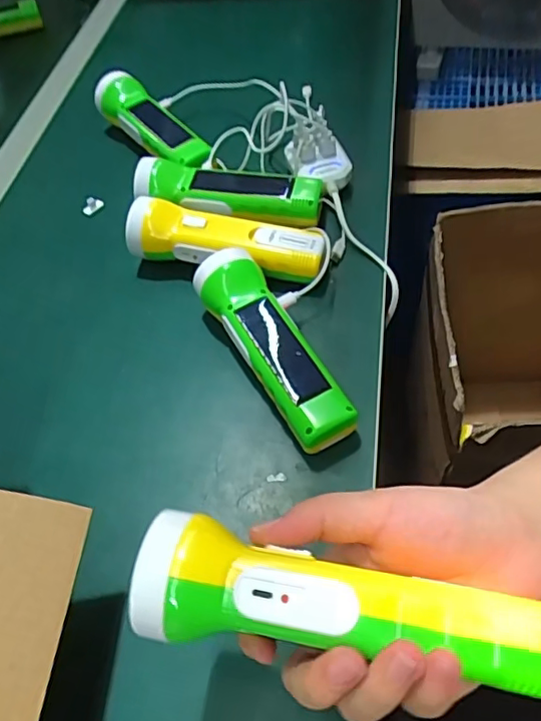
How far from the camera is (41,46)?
2.906 feet

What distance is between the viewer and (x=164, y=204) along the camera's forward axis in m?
0.488

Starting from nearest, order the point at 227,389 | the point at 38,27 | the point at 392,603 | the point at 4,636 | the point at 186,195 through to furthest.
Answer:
1. the point at 392,603
2. the point at 4,636
3. the point at 227,389
4. the point at 186,195
5. the point at 38,27

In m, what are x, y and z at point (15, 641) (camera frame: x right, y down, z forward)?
(-0.118, 0.131, 0.268)

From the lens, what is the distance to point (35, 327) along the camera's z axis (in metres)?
0.493

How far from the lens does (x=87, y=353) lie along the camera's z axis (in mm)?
464

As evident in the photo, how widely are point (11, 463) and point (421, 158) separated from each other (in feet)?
3.167

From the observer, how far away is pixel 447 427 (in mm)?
765

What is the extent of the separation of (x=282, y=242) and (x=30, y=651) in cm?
32.8

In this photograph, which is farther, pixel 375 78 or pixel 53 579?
pixel 375 78

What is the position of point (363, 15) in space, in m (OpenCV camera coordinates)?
(0.129, -0.481, 0.804)

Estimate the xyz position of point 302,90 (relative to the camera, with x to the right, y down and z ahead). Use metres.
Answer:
(0.035, -0.300, 0.641)

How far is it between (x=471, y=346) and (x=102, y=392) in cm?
86.4

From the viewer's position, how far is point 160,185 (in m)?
0.520

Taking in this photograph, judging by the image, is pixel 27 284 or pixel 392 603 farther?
pixel 27 284

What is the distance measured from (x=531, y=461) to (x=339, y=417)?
0.381ft

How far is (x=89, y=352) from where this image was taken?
0.464 metres

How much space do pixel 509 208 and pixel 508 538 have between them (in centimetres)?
71.5

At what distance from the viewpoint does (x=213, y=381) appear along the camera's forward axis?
438mm

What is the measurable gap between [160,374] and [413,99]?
2.766 feet

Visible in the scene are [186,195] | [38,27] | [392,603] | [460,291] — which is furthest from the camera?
[460,291]

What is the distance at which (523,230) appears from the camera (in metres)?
0.865

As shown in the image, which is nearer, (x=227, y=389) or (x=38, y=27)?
(x=227, y=389)
